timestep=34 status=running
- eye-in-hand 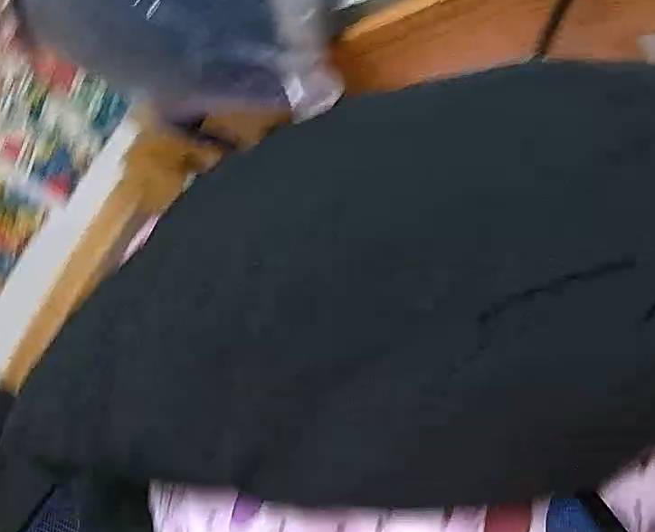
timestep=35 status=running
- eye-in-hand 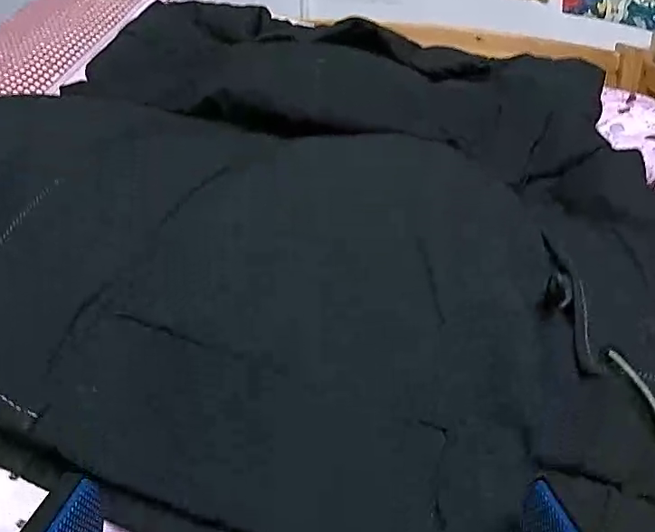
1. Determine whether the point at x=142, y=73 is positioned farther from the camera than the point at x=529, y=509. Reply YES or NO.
YES.
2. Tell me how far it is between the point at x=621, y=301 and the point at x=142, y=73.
Approximately 41.1 centimeters.
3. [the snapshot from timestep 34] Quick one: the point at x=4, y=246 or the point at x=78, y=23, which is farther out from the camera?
The point at x=4, y=246.
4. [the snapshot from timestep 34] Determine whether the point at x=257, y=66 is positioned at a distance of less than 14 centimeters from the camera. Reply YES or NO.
NO.
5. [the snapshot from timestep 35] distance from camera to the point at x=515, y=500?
Approximately 12.2 centimeters.
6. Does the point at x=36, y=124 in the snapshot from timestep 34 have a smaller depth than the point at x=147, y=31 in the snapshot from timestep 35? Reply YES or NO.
NO.
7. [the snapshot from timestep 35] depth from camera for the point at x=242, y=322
Approximately 15.5 centimeters.
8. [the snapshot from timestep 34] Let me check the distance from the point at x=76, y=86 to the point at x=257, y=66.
Approximately 82.4 centimeters.
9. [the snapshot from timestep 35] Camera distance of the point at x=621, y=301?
Approximately 18.1 centimeters.
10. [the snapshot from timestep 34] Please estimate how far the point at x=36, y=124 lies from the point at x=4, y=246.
Approximately 24.0 centimeters.
